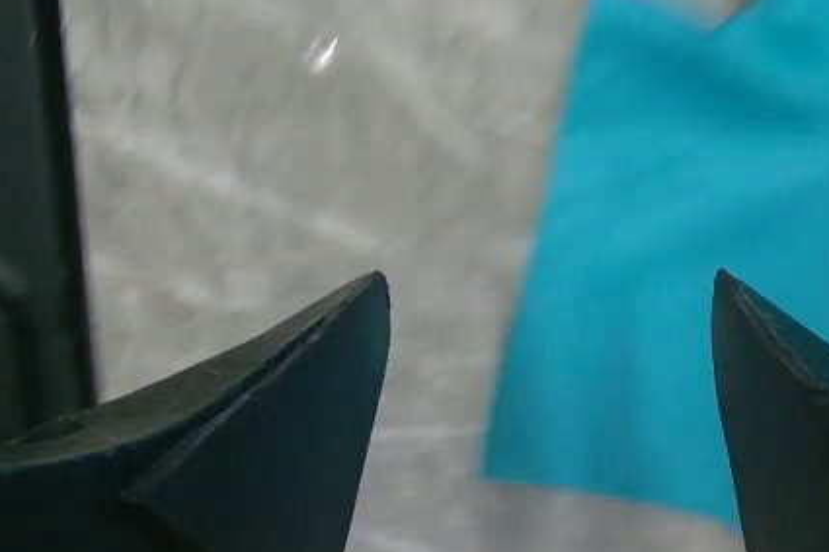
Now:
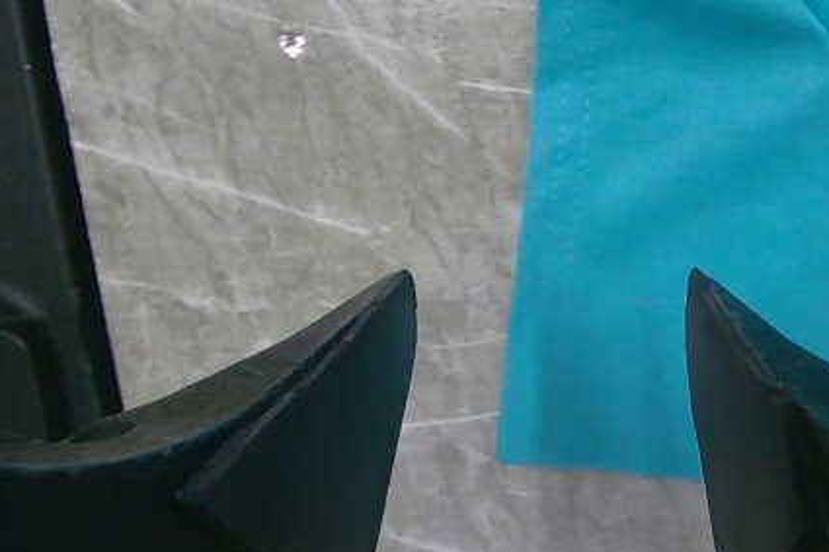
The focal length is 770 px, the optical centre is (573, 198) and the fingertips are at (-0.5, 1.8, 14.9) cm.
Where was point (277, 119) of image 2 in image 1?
[296, 125]
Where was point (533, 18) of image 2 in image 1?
[568, 66]
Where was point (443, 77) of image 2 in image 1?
[470, 103]
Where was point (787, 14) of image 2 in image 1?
[810, 97]
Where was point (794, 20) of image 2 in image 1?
[814, 103]
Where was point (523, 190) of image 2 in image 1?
[534, 222]
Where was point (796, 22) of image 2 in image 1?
[815, 105]
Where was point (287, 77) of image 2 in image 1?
[312, 84]
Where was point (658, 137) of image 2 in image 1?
[669, 191]
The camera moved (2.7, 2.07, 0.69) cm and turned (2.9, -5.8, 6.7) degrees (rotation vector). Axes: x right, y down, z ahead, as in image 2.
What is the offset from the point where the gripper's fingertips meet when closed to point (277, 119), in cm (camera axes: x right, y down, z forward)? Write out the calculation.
Match in image 1: (296, 125)
Lens distortion: small
Without the rotation = (296, 125) rotated by (-2.9, 5.8, -6.7) degrees = (378, 193)
Shift in x = 378 - 277 = 101 px
Pixels from centre = 378 - 573 = -195 px
Depth = (focal length × move right - pixels from centre × move ahead) / shift = (770 × 2.7 - (-195) × 0.69) / 101 = (2079 - (-134.55)) / 101 = 2213.55 / 101 = 21.9 cm
Right of the camera = (x - centre x) × depth / focal length = (277 - 573) × 21.9 / 770 = -8.4 cm
Down from the camera = (y - centre y) × depth / focal length = (119 - 198) × 21.9 / 770 = -2.2 cm
Offset = (right, down, depth) - fingertips = (-8.4, -2.2, 21.9) - (-0.5, 1.8, 14.9) = (-7.9, -4.0, 7.0) cm
If I closed now, would that point be between the fingertips? no
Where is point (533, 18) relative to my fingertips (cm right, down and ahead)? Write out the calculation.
Match in image 1: (568, 66)
Lens distortion: small
Without the rotation = (568, 66) rotated by (-2.9, 5.8, -6.7) degrees = (633, 102)
Shift in x = 633 - 533 = 100 px
Pixels from centre = 633 - 573 = 60 px
Depth = (focal length × move right - pixels from centre × move ahead) / shift = (770 × 2.7 - 60 × 0.69) / 100 = (2079 - 41.4) / 100 = 2037.6 / 100 = 20.4 cm
Right of the camera = (x - centre x) × depth / focal length = (533 - 573) × 20.4 / 770 = -1.1 cm
Down from the camera = (y - centre y) × depth / focal length = (18 - 198) × 20.4 / 770 = -4.8 cm
Offset = (right, down, depth) - fingertips = (-1.1, -4.8, 20.4) - (-0.5, 1.8, 14.9) = (-0.6, -6.6, 5.5) cm
If I closed now, would that point be between the fingertips? no
